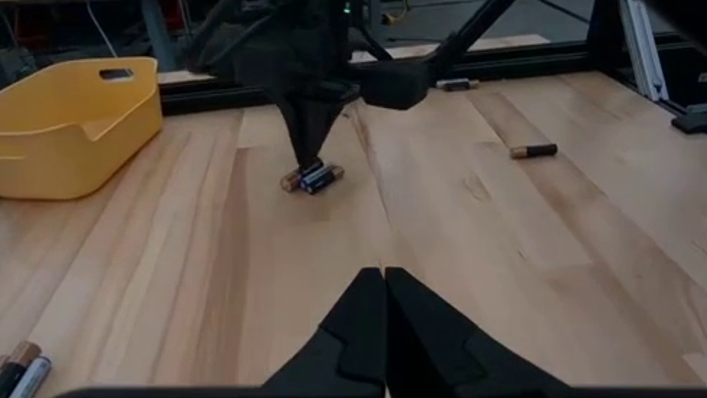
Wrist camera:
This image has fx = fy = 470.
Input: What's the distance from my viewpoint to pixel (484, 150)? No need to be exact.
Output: The distance from the camera to pixel (484, 150) is 47cm.
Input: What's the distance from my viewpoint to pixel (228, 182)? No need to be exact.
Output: The distance from the camera to pixel (228, 182) is 45cm.
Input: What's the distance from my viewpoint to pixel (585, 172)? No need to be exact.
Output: The distance from the camera to pixel (585, 172) is 43cm.
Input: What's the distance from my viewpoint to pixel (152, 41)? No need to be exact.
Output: The distance from the camera to pixel (152, 41) is 254cm.
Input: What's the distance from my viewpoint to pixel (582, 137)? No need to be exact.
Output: The distance from the camera to pixel (582, 137) is 48cm.
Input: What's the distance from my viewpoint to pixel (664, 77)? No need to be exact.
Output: The distance from the camera to pixel (664, 77) is 57cm.
